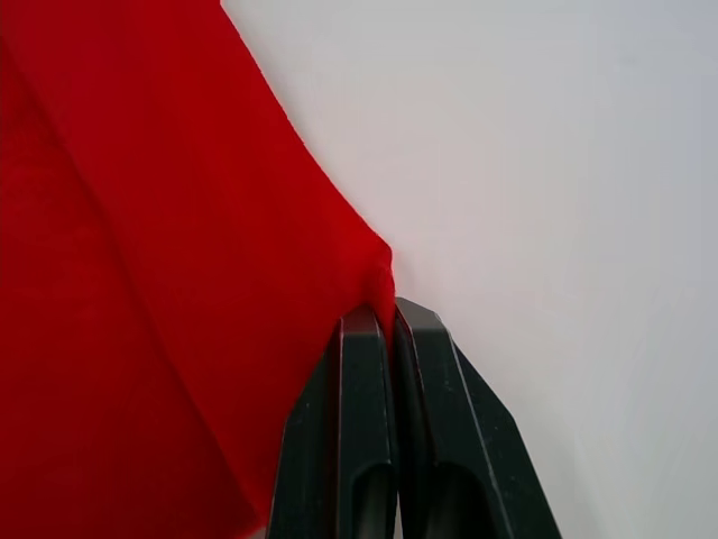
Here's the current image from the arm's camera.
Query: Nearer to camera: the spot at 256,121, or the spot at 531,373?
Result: The spot at 531,373
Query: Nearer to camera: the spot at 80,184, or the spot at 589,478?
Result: The spot at 589,478
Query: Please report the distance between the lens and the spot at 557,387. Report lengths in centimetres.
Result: 10.2 centimeters
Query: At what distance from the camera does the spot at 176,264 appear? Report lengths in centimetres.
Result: 10.8 centimeters
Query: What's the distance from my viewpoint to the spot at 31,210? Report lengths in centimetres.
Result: 11.5 centimeters
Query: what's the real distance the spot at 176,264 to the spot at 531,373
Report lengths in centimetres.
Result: 9.0 centimeters
